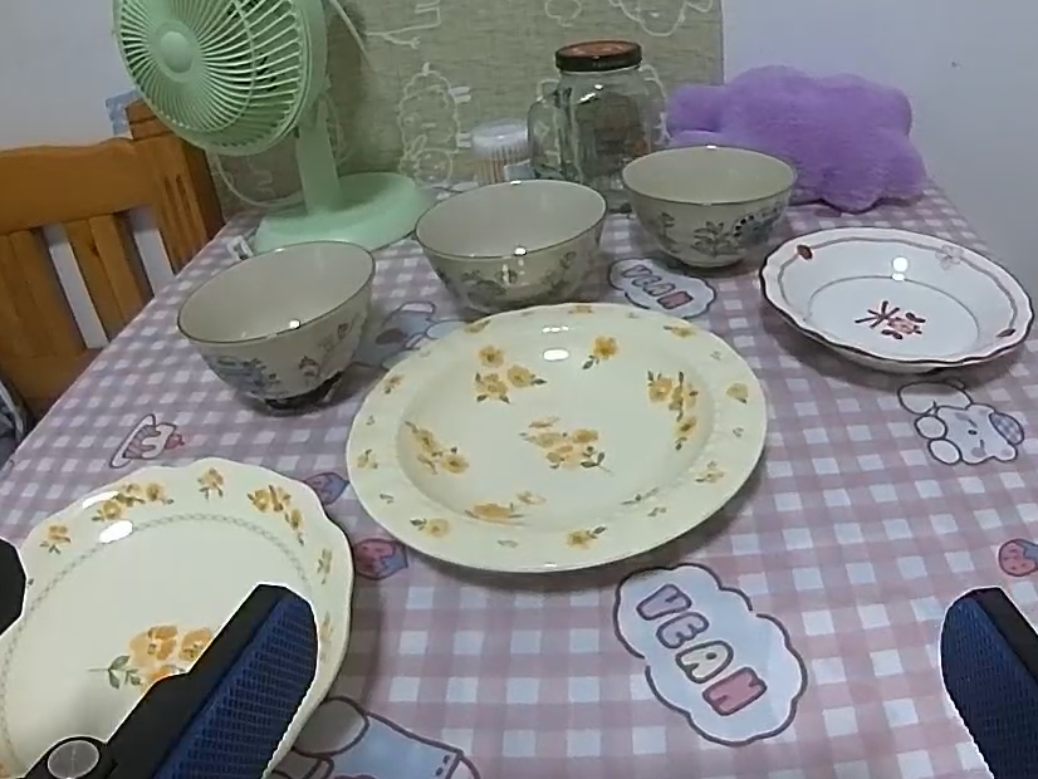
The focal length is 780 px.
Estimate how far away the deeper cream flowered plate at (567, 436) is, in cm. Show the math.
Physical span ≈ 20.1 cm
Opposite edges: (349, 462), (765, 413)
Span in the image = √((765 - 349)² + (462 - 413)²) = 419 px
Depth = focal length × physical span / span in the image = 780 × 20.1 / 419 = 37.4 cm
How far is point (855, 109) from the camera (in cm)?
61.7
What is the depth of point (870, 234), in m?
0.532
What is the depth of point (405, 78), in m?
0.696
